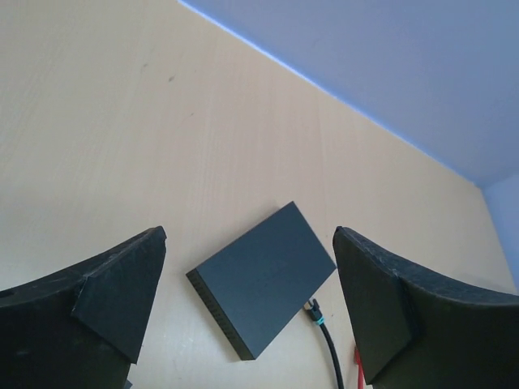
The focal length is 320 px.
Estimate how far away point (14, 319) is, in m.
0.060
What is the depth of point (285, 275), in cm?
34.0
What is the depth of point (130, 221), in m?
0.296
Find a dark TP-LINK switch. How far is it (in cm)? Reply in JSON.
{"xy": [255, 284], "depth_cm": 31.4}
